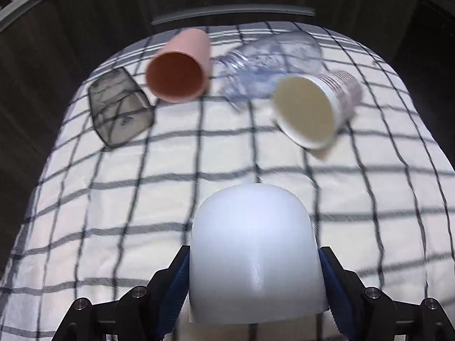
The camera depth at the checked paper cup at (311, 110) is 176 millimetres.
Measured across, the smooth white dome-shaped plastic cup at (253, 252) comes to 58 millimetres.
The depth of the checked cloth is 178 millimetres.
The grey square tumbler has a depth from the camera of 228 millimetres.
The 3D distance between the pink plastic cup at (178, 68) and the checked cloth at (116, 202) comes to 168 millimetres.
